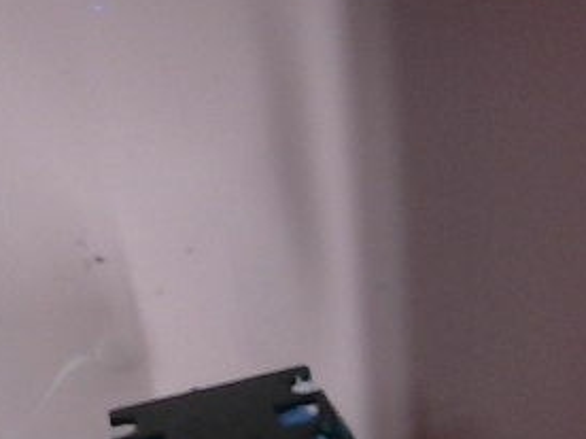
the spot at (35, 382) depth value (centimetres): 18
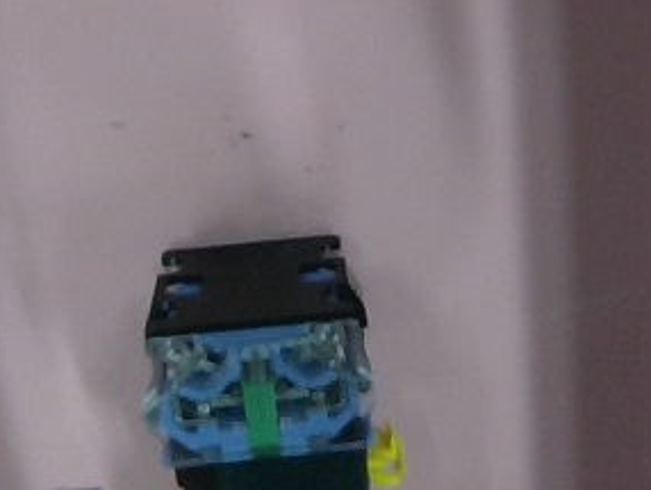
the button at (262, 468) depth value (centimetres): 17
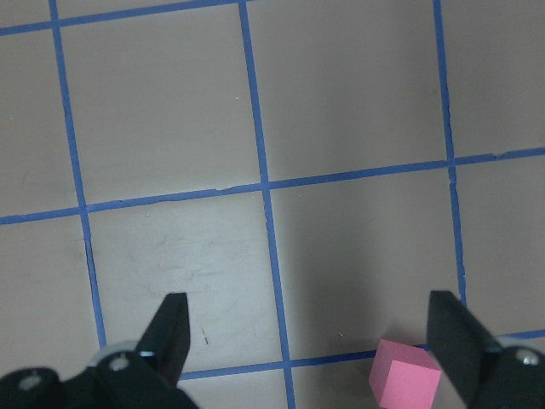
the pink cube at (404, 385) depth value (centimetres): 46
